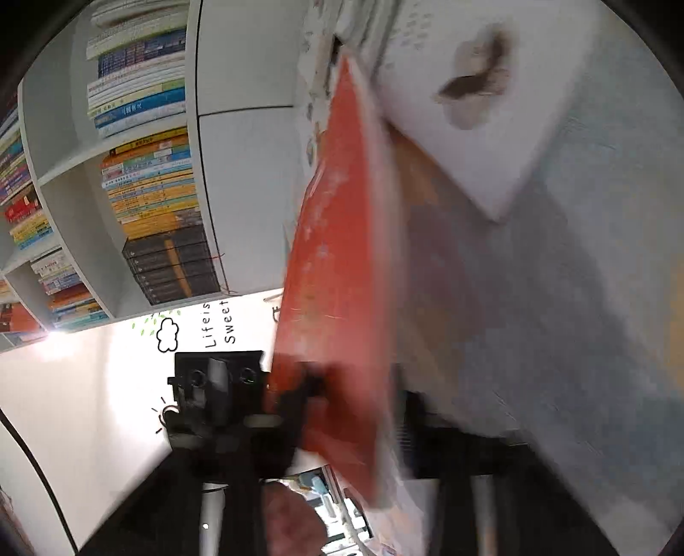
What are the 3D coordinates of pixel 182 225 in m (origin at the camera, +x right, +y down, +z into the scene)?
(-0.376, -0.174, 0.516)

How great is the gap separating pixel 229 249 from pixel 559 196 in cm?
62.8

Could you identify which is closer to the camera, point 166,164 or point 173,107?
point 173,107

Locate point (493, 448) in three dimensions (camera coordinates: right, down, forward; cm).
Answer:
(4.6, 4.5, 6.2)

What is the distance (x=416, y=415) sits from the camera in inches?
3.33

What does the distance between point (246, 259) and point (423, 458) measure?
24.69 inches

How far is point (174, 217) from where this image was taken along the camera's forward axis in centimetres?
49.2

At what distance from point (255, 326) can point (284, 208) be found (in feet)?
4.734

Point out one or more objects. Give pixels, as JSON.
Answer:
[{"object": "bird", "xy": [475, 94]}]

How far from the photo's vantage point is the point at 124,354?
4.595 ft

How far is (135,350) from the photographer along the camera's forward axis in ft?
4.720

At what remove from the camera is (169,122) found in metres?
0.299

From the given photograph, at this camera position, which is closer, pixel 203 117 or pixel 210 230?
pixel 203 117

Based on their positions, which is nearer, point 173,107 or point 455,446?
point 455,446

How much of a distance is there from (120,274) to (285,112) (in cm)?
73.4

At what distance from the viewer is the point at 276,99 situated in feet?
1.103

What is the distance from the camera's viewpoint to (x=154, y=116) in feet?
0.928

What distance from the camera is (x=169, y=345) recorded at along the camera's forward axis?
1.553 meters
